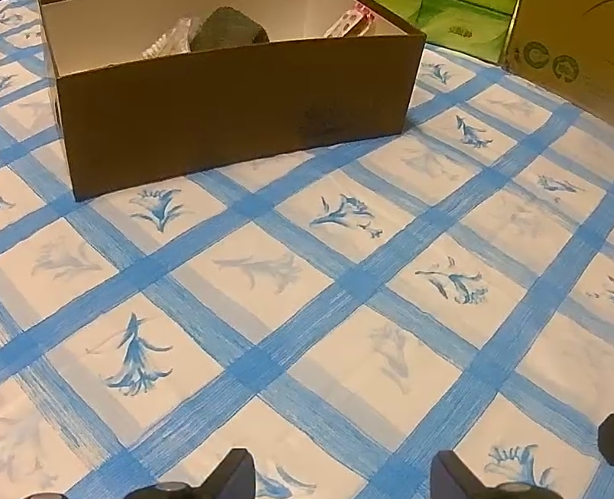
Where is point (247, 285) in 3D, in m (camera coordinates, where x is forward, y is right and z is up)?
(0.412, -0.043, -0.025)

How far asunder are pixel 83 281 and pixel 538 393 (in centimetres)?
33.6

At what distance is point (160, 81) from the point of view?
1.406 ft

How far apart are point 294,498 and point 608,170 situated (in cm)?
52.7

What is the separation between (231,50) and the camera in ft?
1.438

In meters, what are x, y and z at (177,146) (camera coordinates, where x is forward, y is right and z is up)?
(0.477, -0.111, 0.090)

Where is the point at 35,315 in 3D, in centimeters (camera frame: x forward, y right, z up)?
(37.1, -19.3, -4.1)

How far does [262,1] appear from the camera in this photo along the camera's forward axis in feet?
2.193

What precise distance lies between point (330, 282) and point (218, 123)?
17.4cm

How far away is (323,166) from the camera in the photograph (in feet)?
1.739

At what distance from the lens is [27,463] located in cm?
29.0

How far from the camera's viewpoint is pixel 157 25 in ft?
2.060

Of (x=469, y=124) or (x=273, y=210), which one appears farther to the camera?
(x=469, y=124)

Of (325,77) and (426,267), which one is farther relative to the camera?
(325,77)

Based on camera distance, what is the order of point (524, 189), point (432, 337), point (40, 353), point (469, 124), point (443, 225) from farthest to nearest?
1. point (469, 124)
2. point (524, 189)
3. point (443, 225)
4. point (432, 337)
5. point (40, 353)

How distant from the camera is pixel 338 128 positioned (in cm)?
55.1

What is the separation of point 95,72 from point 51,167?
13.9 cm

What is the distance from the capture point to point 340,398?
0.349 meters

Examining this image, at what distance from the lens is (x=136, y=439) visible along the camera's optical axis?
31.2cm

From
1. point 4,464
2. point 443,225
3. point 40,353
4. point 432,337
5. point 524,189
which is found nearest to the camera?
point 4,464

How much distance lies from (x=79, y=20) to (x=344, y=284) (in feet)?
1.426

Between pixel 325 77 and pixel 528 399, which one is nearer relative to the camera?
pixel 528 399

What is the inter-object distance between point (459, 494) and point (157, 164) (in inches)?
16.83
